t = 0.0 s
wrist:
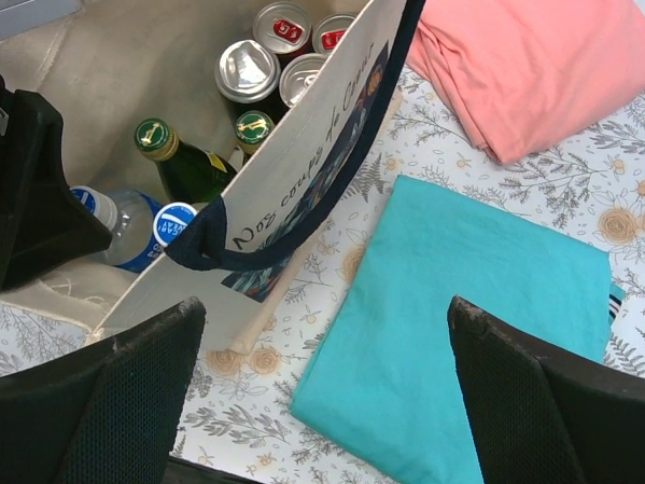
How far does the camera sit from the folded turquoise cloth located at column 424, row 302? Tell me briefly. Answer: The depth is 415 millimeters.
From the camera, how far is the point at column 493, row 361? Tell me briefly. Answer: The depth is 105 millimeters.
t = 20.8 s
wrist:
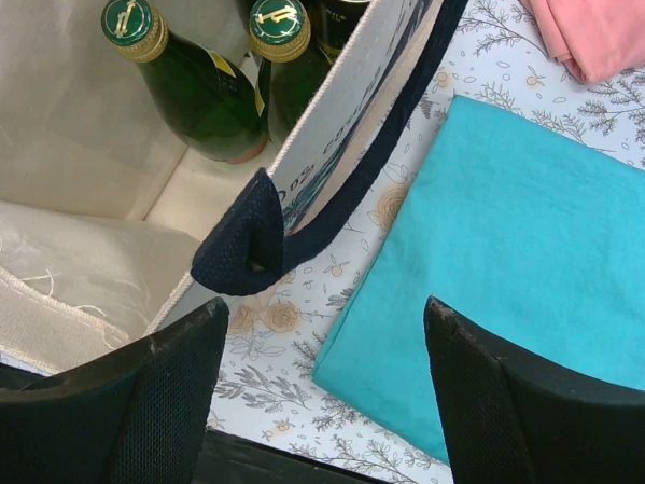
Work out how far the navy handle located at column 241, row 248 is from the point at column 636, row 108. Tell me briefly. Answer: They're about 400 millimeters apart.
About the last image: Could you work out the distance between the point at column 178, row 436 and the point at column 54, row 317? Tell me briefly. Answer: Straight line: 79 millimeters.
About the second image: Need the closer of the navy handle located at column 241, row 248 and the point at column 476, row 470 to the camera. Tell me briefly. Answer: The point at column 476, row 470 sits closer.
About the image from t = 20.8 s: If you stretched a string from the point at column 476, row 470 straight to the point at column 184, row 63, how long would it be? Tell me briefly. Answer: Roughly 235 millimeters in a straight line.
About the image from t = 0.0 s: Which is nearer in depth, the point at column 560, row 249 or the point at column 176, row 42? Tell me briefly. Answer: That would be the point at column 176, row 42.
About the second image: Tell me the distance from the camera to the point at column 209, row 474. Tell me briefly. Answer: Estimated at 377 millimeters.
